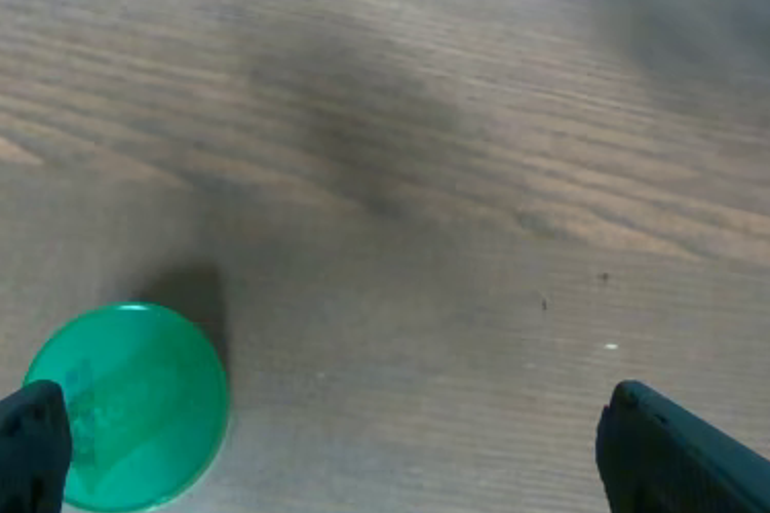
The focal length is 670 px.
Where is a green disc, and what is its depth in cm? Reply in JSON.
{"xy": [130, 360], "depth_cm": 21.4}
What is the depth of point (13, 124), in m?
0.33
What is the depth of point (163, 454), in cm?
20.5
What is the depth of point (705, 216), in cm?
36.3
